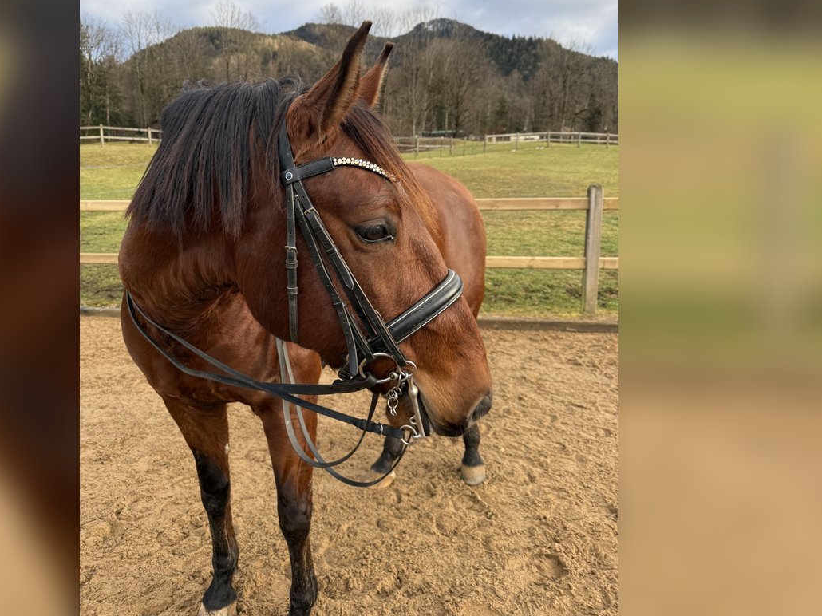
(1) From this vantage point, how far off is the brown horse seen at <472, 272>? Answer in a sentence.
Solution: The brown horse seen at <472, 272> appears at a camera distance of 284.9 centimeters.
